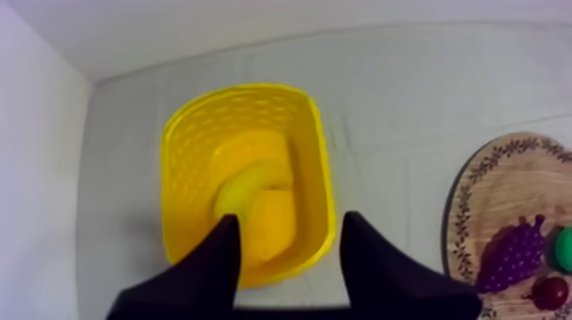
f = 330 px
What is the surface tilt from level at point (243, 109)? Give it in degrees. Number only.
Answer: 83
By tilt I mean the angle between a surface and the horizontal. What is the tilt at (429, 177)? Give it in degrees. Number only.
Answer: 0
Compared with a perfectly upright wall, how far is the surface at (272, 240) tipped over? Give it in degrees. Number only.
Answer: 86
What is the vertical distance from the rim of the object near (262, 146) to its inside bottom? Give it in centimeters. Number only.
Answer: 11.1
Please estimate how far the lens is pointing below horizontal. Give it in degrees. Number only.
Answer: 71
